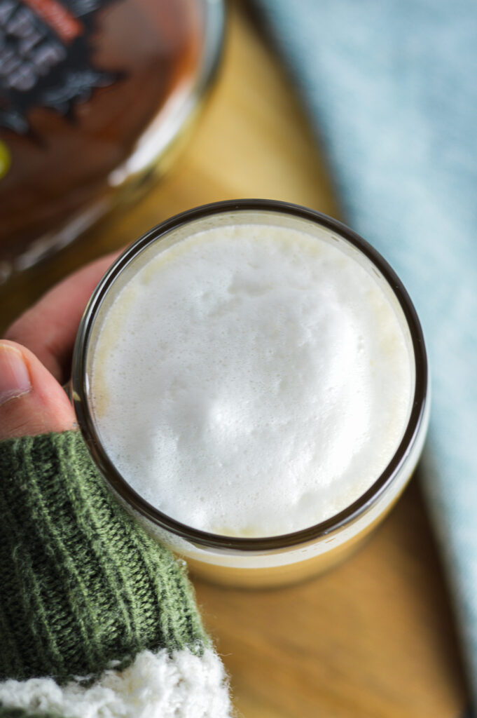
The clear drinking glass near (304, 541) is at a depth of 8.5 inches.
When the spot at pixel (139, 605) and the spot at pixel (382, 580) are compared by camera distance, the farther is the spot at pixel (382, 580).
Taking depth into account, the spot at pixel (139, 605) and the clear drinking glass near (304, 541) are 1.9 inches apart.
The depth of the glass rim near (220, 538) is 8.5 inches.
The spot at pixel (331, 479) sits 8.8 inches from the camera.
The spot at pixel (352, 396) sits 9.0 inches from the camera.
